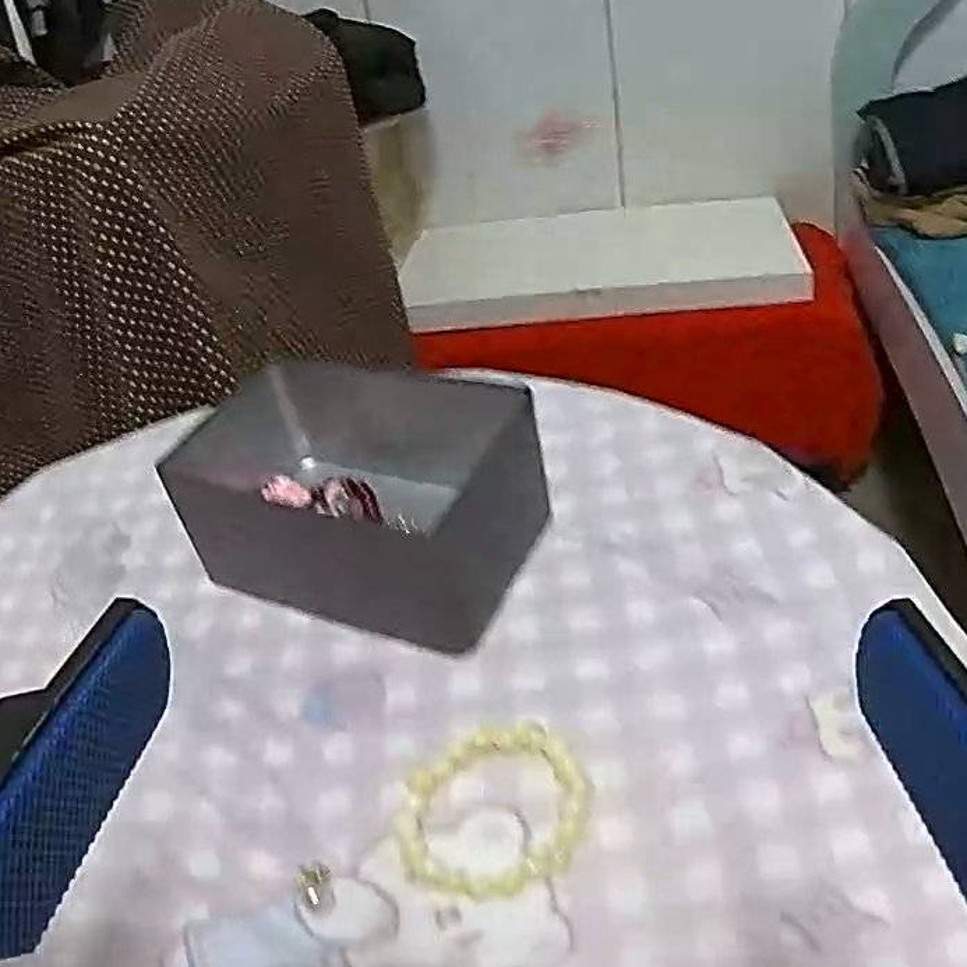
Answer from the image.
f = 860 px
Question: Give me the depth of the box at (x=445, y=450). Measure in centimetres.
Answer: 39.9 centimetres

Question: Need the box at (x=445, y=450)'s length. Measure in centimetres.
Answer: 16.5 centimetres

